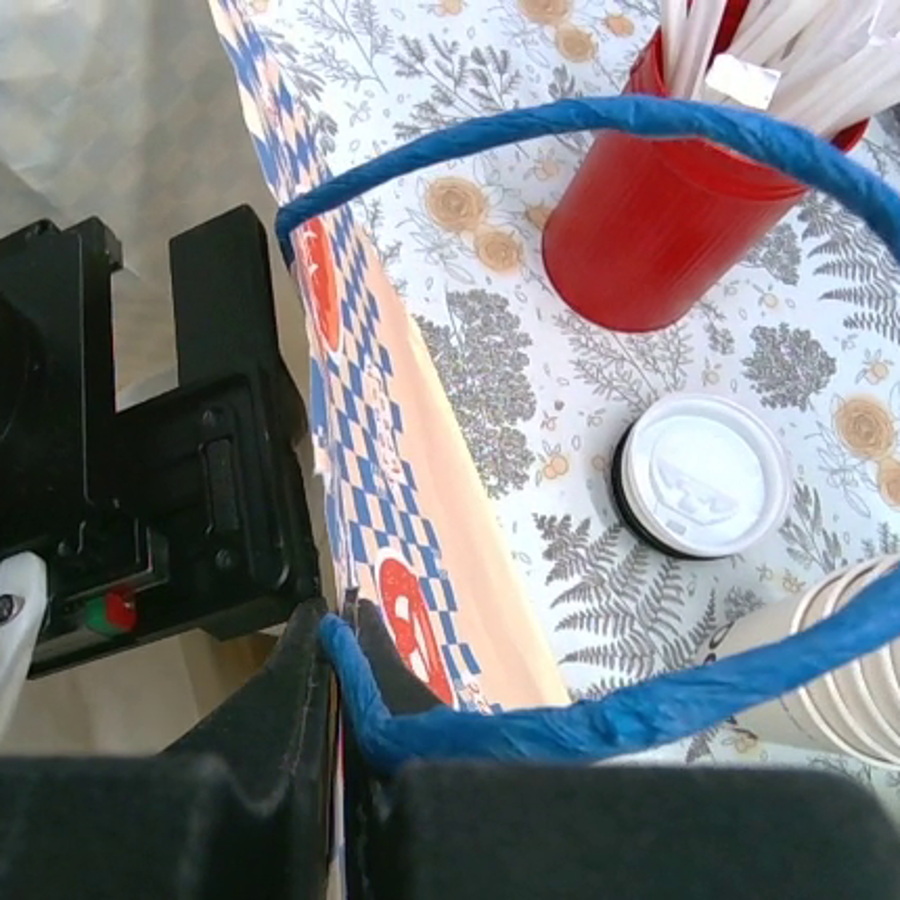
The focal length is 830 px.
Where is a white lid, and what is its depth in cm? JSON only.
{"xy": [706, 469], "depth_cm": 45.2}
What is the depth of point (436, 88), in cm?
53.7
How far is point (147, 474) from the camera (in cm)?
16.1
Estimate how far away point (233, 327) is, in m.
0.176
